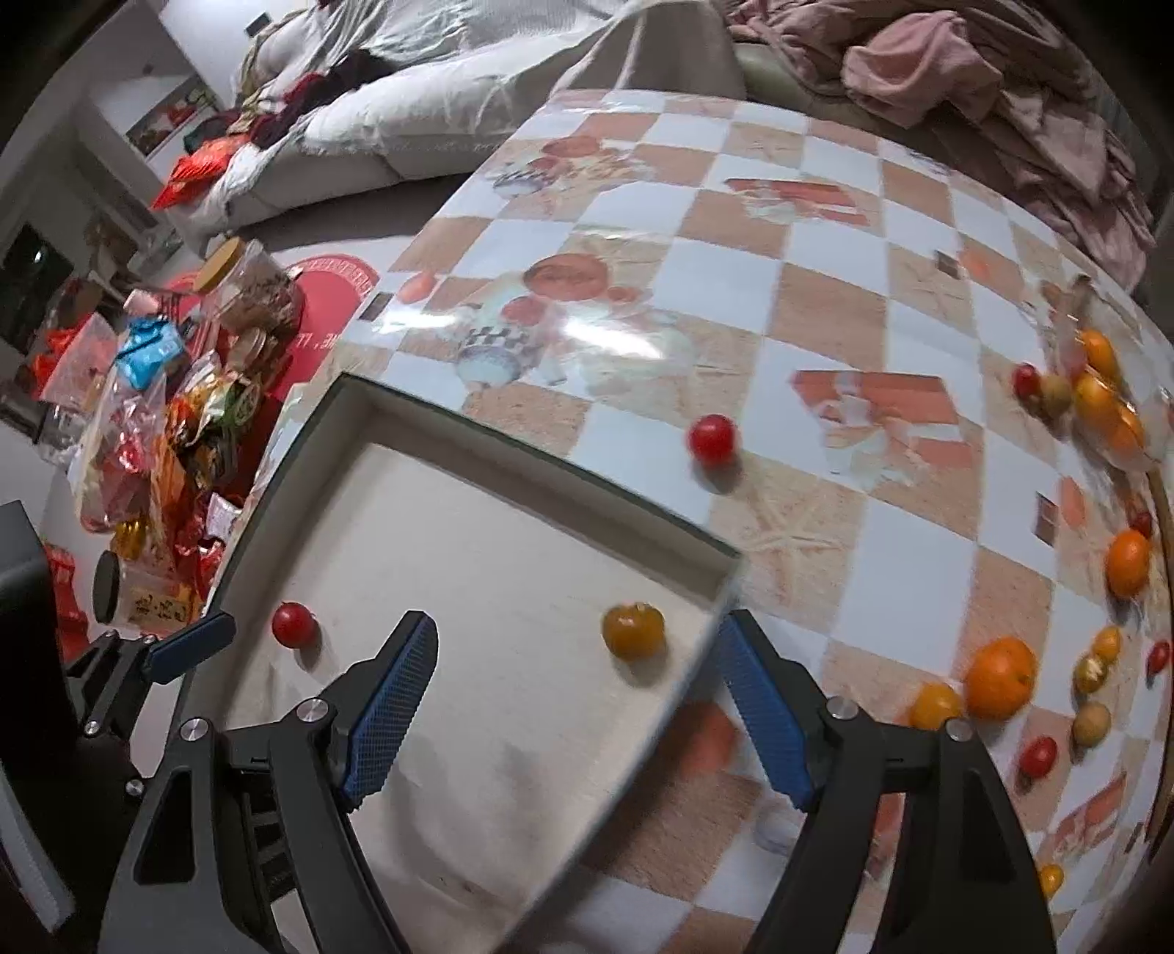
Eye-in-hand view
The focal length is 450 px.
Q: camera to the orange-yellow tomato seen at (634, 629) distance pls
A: 0.151 metres.
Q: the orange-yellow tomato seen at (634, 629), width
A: 0.022 metres.
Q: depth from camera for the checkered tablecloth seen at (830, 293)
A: 0.200 metres.
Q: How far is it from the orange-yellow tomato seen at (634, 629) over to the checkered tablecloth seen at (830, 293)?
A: 0.204 metres.
